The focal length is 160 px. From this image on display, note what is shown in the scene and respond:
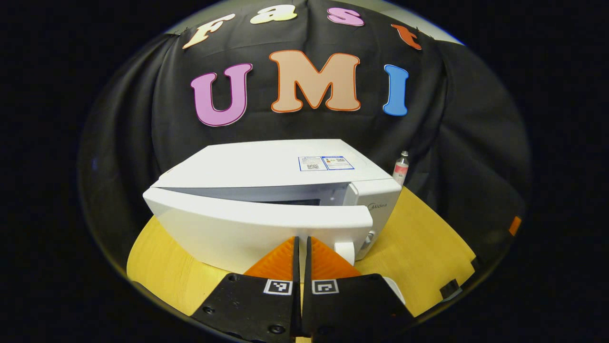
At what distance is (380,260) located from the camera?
283 millimetres

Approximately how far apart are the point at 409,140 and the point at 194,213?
80.0 centimetres

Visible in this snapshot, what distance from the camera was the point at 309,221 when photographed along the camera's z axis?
0.130 m

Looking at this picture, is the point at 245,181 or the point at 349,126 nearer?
the point at 245,181

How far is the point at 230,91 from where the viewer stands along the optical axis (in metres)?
0.476

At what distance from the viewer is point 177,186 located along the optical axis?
162 millimetres

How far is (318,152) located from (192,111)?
0.654 metres

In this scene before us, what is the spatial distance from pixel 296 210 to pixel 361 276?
0.296 feet

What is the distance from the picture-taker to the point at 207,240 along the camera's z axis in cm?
15.5

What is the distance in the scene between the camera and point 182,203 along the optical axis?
0.134 m

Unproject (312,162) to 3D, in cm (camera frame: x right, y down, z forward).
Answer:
(1.3, -2.3, 24.0)

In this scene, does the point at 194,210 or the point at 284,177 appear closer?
the point at 194,210

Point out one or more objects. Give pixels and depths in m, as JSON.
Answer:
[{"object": "yellow table", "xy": [423, 238], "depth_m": 0.305}]

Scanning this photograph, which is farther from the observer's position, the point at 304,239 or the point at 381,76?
the point at 381,76

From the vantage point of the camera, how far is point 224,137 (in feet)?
1.902

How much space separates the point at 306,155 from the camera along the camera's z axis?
26.5 centimetres

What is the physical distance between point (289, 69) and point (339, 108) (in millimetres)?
258

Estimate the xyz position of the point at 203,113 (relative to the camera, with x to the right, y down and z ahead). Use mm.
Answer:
(-447, -311, 517)
